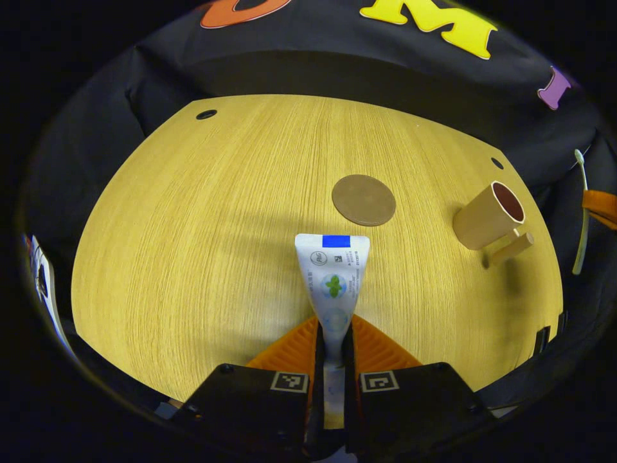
> Find the distance between the surface at (253, 233) and the camera. (in cm) Reply in plain English.
It's about 20.7cm away.
> the surface at (364, 146) vs the surface at (193, 189), which is further away
Reply in plain English.
The surface at (364, 146), I'd say.
> Is the distance from the camera to the surface at (288, 136) greater than the distance to the surface at (266, 181)? (Y/N)
Y
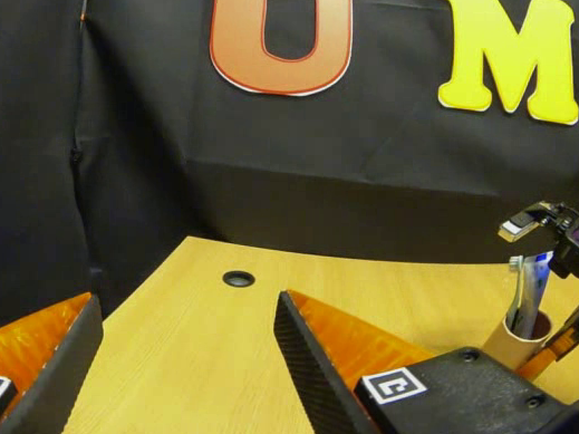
> Find the distance between the surface at (343, 21) and the camera. (in cm) Reply in plain English.
It's about 53.3cm away.
> the surface at (296, 250) vs the surface at (362, 54), which is further away
Reply in plain English.
The surface at (296, 250), I'd say.
> Is the distance from the camera to the surface at (180, 135) greater than the distance to the surface at (208, 238)? (Y/N)
N
